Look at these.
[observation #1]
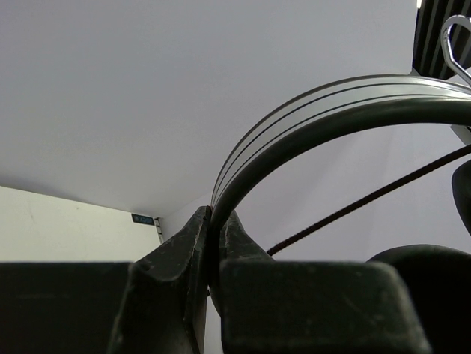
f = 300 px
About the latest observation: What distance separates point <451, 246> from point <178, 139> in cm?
Close to 73.8 centimetres.
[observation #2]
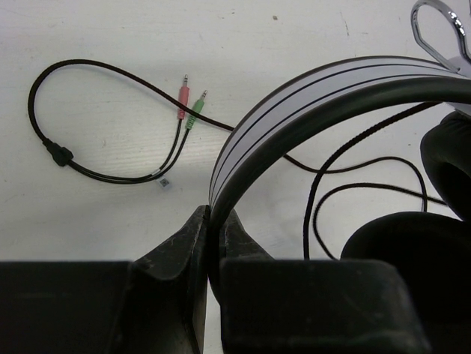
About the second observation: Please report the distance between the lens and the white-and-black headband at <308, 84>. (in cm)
Approximately 11.5 centimetres.
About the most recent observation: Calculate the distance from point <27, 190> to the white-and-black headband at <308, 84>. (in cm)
About 26.5 centimetres apart.
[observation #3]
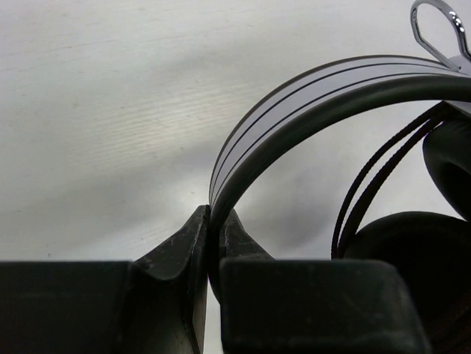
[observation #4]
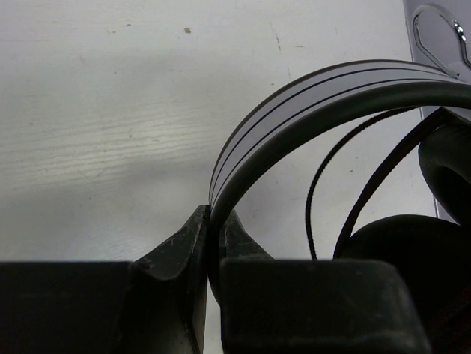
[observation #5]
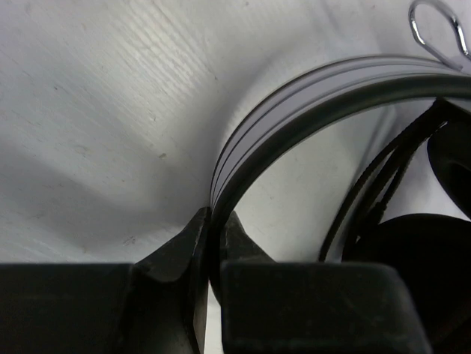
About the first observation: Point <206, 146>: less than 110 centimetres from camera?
Yes
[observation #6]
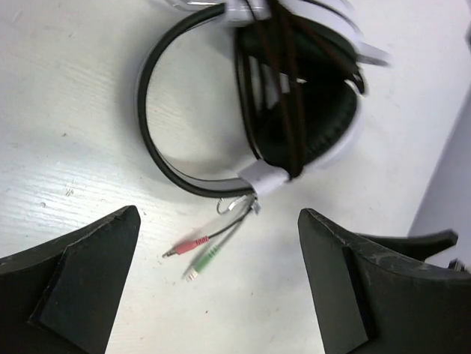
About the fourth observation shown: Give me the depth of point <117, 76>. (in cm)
I'd estimate 25.0 centimetres.
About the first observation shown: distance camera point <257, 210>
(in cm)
Around 99.8 centimetres.
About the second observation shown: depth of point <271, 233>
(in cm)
It's roughly 35.1 centimetres from the lens.
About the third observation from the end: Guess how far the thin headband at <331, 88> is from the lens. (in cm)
That's 11.3 centimetres.
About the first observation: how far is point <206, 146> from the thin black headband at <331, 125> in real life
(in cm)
My estimate is 75.5 centimetres.
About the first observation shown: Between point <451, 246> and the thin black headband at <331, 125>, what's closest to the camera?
The thin black headband at <331, 125>, by the look of it.
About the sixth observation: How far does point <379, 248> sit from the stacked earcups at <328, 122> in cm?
16.2 centimetres or so.
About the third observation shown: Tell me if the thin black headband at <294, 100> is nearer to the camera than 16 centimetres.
Yes
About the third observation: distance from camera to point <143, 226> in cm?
It's 24.4 centimetres away.
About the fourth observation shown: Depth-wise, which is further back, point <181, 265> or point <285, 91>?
Farther: point <285, 91>
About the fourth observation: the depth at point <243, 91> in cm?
About 31.5 centimetres.
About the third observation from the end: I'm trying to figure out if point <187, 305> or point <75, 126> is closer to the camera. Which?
Point <187, 305> is the nearer one.
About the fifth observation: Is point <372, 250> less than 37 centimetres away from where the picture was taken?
Yes
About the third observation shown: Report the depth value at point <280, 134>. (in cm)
Point <280, 134> sits about 10.1 centimetres away.
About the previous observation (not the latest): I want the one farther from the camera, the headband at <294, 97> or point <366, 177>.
The more distant is point <366, 177>.
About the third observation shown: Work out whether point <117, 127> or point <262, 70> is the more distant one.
Probably point <262, 70>.
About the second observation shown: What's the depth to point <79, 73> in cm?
27.9 centimetres from the camera.
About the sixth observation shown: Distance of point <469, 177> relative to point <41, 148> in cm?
I get 77.9 centimetres.
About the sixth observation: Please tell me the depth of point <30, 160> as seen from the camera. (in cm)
Looks like 20.8 centimetres.
